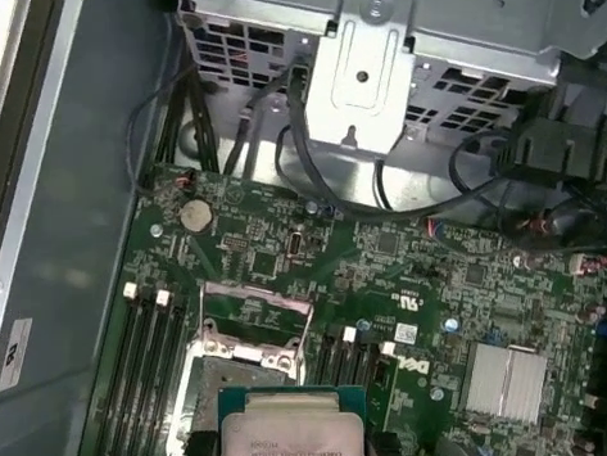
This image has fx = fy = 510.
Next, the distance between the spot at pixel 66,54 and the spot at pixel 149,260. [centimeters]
16.3 cm
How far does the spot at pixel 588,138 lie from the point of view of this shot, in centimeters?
26.6 cm
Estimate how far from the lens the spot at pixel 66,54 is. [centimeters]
17.9 cm
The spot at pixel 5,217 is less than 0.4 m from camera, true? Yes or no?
yes
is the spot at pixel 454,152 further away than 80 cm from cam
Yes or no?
no
